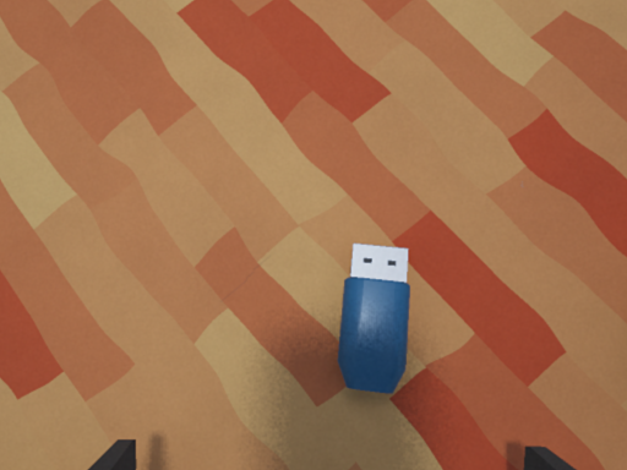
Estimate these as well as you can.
| estimated 3D distance, the surface at (626, 272) to the plug at (375, 318) | 2.7 inches |
| sensor-to-plug at (375, 318) distance | 4.9 inches |
| distance from camera to the surface at (412, 152) | 5.6 inches |
| the surface at (392, 206) distance from viewpoint | 5.5 inches |
| the surface at (626, 293) depth | 5.3 inches |
